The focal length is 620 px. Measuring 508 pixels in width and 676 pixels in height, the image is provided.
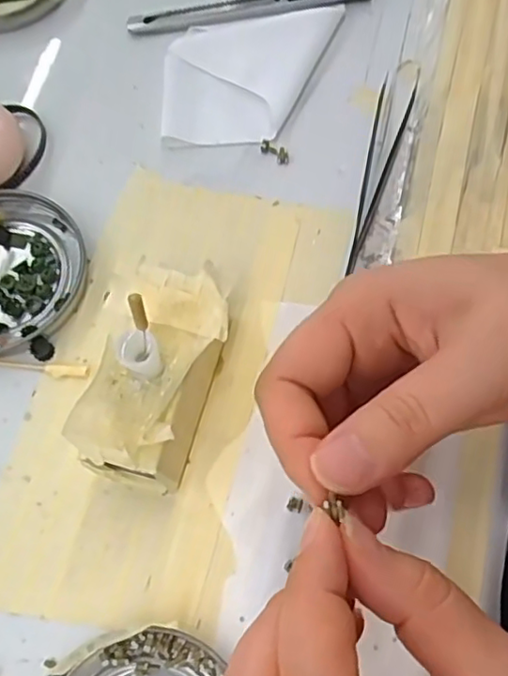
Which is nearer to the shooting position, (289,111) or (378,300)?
(378,300)

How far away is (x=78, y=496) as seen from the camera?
0.254 metres

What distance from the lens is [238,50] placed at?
1.080ft

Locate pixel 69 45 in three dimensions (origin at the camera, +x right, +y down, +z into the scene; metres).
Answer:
(-0.093, -0.150, 0.351)

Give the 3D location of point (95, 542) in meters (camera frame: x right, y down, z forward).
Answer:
(-0.061, 0.081, 0.247)

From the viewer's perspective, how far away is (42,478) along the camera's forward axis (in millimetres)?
259

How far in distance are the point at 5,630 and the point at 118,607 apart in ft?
0.140

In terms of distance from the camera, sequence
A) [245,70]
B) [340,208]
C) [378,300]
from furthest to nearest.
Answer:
[245,70], [340,208], [378,300]

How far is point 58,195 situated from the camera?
314 millimetres

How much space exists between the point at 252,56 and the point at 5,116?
121 mm

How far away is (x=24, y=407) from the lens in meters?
0.273

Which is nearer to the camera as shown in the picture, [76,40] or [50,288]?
[50,288]

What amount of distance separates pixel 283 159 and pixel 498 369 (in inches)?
7.16

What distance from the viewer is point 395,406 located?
0.157 metres

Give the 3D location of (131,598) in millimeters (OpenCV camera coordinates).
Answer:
(-45, 99, 235)

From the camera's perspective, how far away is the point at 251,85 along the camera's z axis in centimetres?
32.0

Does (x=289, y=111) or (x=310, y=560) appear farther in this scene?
(x=289, y=111)

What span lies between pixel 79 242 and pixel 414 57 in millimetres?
191

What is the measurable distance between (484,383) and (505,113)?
0.624 ft

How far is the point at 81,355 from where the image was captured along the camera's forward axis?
27.8 centimetres

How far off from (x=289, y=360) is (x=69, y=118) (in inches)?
8.52

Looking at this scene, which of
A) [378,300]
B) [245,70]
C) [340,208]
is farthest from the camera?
[245,70]

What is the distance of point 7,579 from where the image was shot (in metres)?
0.245
